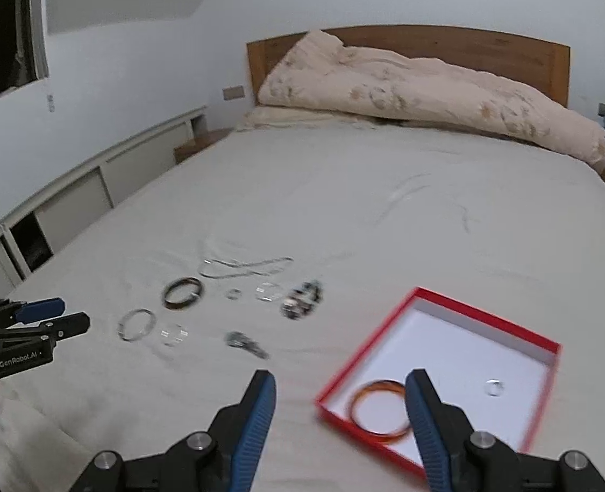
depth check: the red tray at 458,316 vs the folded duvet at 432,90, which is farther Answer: The folded duvet is more distant.
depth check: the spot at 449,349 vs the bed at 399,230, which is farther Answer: The bed at 399,230 is more distant.
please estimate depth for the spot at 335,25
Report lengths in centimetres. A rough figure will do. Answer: It's about 156 centimetres away.
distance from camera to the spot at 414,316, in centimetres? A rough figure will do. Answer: 41 centimetres from the camera.
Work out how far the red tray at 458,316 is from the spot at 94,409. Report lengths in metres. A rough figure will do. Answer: approx 0.51 metres
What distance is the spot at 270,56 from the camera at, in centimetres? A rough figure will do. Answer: The depth is 178 centimetres.
